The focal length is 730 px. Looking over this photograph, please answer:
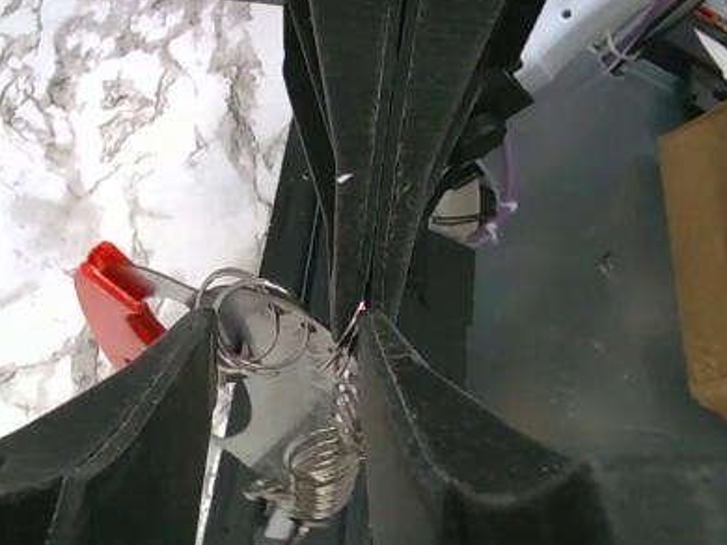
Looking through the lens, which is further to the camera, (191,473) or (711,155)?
(711,155)

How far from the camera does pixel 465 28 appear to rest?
0.428 feet

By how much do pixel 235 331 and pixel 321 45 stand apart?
0.063 metres

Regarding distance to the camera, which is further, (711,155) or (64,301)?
(711,155)

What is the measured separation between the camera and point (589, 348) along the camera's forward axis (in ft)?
1.927

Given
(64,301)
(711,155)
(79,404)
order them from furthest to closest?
(711,155) > (64,301) > (79,404)

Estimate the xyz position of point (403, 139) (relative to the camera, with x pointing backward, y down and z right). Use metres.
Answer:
(-0.139, -0.025, 0.007)

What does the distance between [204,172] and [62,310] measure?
0.447 feet

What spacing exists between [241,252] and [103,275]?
11.92 inches

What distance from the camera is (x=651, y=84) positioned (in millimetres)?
811

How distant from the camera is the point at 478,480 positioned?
0.070 m

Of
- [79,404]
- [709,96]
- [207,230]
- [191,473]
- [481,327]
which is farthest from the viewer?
[709,96]

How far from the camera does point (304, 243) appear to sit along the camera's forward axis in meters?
0.500

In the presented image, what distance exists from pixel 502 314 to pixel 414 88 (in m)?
0.438

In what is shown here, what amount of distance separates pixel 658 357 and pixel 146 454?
23.60 inches

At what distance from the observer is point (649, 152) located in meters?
0.750

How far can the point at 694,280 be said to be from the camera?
0.634 metres

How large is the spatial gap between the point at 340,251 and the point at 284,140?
0.394 meters

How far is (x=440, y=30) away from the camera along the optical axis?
0.428 ft

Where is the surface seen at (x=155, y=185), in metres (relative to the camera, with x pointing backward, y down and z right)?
(-0.459, -0.056, -0.134)

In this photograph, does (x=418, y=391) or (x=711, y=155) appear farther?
(x=711, y=155)

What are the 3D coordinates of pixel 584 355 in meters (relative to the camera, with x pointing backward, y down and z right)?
(-0.581, 0.064, 0.170)

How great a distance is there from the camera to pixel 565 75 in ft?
2.423
